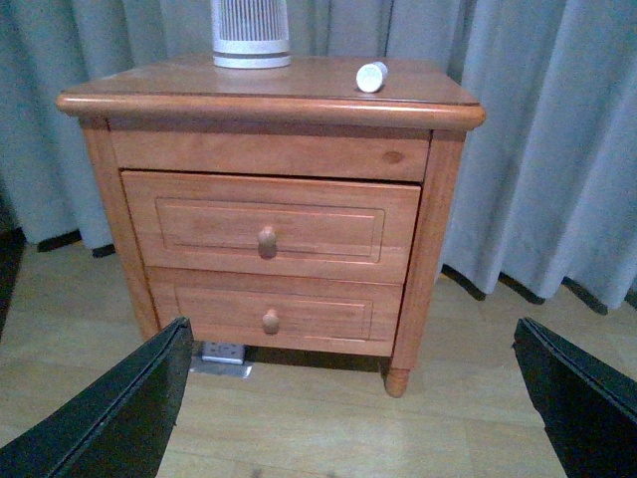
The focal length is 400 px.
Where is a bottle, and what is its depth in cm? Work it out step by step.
Position in the image: (370, 77)
Opposite edges: (356, 77), (385, 77)
Span in pixels = 385 − 356 = 29 px
True span ≈ 3.2 cm
Distance = focal length × true span ÷ span in pixels = 400 × 3.2 ÷ 29 = 44.1 cm
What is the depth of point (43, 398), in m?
0.678
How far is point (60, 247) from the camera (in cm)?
106.2
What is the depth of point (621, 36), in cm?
63.7
